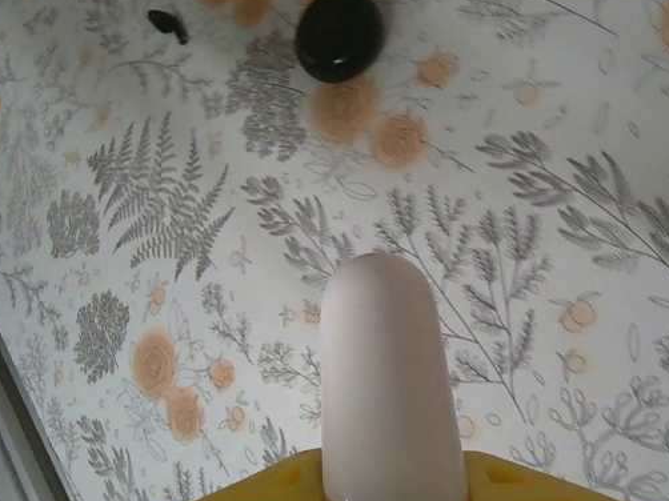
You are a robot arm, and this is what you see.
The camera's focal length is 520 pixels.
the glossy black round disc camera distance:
257mm
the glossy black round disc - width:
47mm
